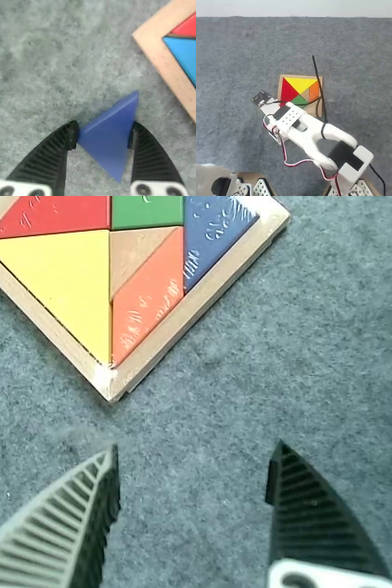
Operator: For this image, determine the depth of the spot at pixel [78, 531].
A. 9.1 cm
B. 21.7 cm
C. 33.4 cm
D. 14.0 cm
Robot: A
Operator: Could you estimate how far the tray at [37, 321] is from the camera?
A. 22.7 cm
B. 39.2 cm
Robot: A
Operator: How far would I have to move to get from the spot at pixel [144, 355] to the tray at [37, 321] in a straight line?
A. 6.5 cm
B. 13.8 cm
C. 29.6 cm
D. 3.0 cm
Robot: A
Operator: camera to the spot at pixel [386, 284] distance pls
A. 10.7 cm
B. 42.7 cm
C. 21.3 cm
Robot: C
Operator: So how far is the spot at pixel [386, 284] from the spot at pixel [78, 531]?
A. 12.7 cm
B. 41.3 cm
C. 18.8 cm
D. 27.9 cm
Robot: C
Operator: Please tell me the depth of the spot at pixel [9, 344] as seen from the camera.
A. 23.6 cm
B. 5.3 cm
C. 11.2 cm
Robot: A
